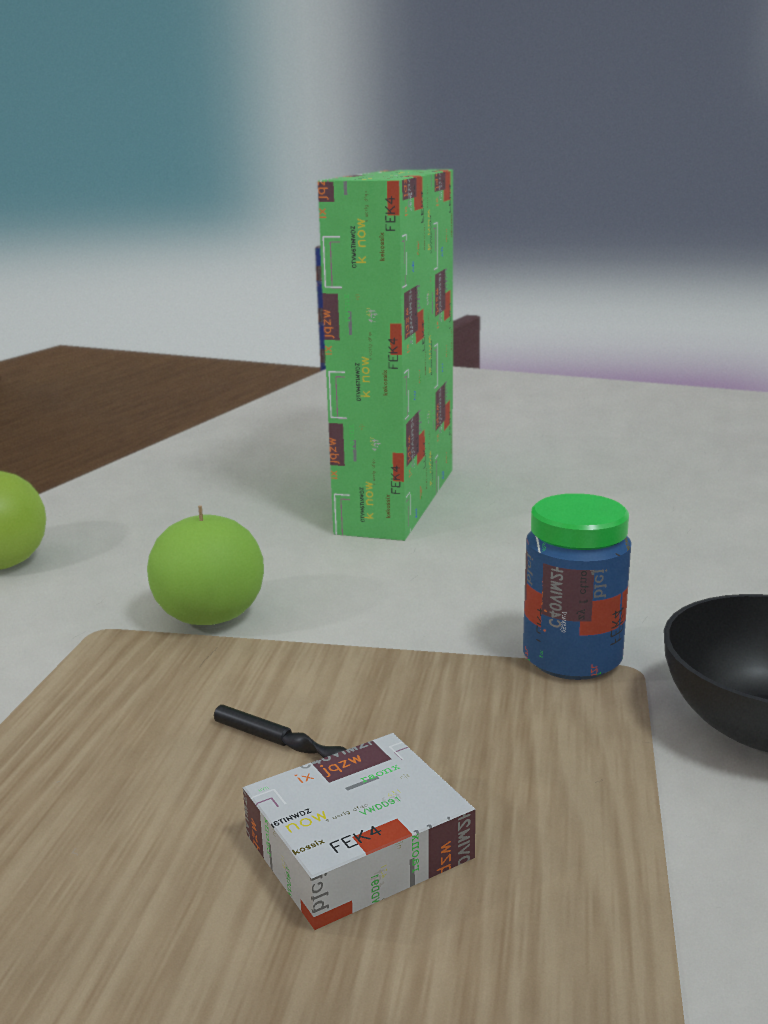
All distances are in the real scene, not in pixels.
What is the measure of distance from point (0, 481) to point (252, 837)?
40.0 cm

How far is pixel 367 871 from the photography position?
409 millimetres

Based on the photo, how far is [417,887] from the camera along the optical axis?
1.399 ft

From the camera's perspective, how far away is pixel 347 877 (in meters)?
0.404

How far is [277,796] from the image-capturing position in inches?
17.42

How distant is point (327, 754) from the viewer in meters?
0.509

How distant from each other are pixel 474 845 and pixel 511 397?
83.3 centimetres

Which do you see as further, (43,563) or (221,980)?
(43,563)

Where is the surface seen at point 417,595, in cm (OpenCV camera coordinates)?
(2.4, 5.9, 69.8)

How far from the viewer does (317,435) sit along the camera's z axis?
1.077 meters

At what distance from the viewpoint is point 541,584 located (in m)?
0.568

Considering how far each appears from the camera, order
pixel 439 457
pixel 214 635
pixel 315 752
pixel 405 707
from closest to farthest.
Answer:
pixel 315 752 → pixel 405 707 → pixel 214 635 → pixel 439 457

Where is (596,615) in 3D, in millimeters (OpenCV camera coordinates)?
(122, 59, 563)

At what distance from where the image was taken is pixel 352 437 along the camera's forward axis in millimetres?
772

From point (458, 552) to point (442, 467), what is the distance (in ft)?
0.515

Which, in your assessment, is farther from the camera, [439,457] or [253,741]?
[439,457]

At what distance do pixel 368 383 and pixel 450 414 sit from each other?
0.612 feet
